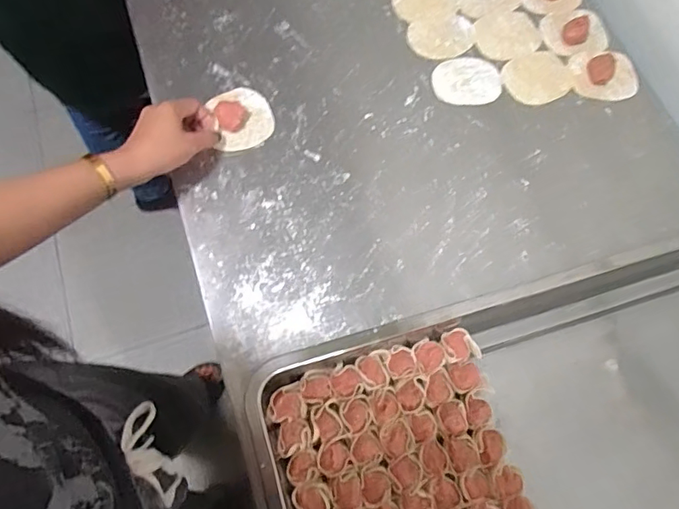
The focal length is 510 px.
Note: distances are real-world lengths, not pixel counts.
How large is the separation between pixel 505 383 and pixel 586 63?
419mm

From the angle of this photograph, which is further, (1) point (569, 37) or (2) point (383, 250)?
(1) point (569, 37)

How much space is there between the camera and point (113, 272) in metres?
1.362

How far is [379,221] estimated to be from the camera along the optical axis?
568 mm

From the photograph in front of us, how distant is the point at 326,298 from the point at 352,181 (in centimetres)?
14.0

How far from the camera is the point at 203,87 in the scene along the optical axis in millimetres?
612

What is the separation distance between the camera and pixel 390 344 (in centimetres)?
48.9

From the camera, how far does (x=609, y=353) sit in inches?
20.66

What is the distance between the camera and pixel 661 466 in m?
0.502

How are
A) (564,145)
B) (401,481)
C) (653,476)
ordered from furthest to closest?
1. (564,145)
2. (653,476)
3. (401,481)

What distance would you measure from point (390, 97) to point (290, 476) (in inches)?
17.09

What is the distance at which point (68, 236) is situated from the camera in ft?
4.528

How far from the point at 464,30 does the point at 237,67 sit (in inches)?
11.76

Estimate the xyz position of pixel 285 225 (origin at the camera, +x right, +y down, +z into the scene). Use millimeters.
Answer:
(-59, -32, 561)

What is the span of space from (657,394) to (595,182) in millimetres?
237

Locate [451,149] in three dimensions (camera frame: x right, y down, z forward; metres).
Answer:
(0.133, -0.125, 0.600)

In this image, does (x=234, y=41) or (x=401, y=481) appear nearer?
(x=401, y=481)

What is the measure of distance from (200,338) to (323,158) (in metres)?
0.845

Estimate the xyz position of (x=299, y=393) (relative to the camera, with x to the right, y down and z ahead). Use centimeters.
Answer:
(-3.7, 12.9, 47.7)

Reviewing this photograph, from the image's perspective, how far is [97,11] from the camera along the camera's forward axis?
837mm

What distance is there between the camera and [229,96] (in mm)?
599

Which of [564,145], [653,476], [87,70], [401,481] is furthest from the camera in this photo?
[87,70]

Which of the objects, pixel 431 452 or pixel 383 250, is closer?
pixel 431 452
